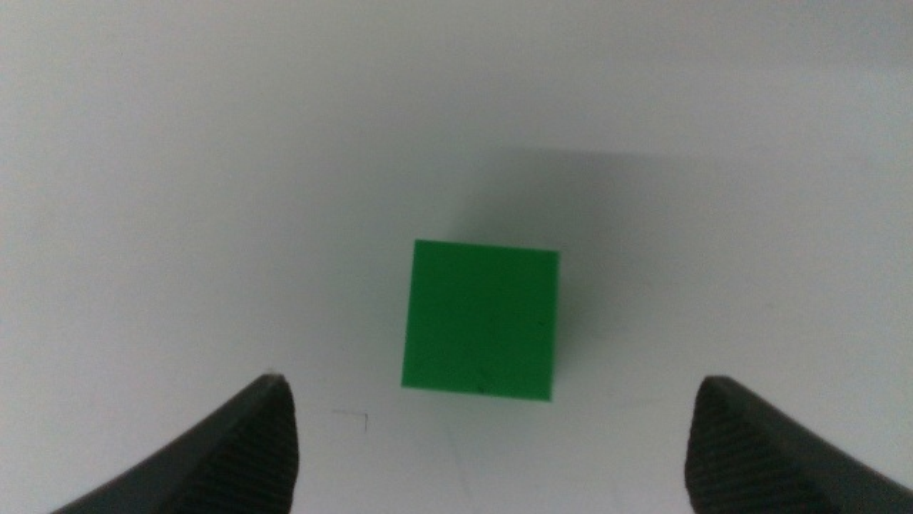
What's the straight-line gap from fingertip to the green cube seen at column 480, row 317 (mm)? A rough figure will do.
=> 95 millimetres
